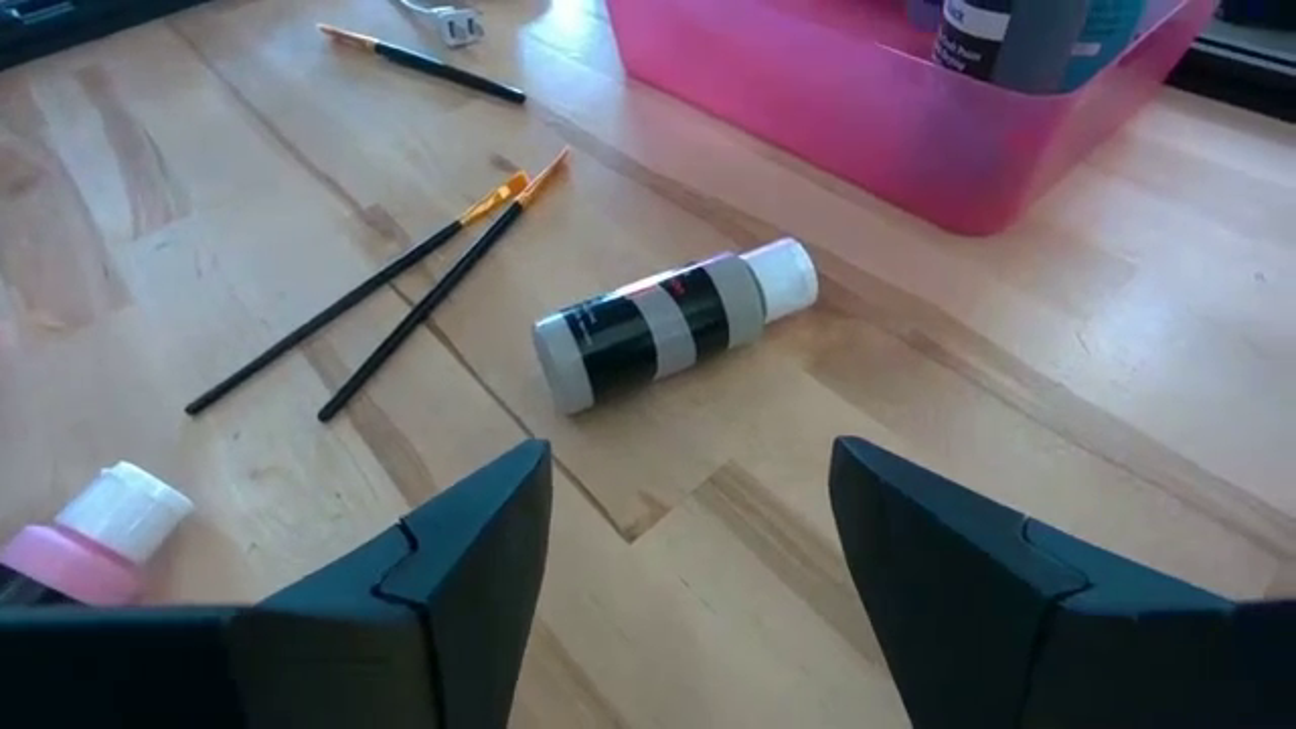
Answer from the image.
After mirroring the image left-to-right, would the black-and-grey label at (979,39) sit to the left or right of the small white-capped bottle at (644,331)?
left

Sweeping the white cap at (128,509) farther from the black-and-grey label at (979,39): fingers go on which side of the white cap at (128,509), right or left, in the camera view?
right

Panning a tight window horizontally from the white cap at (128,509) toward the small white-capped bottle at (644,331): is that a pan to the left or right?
right

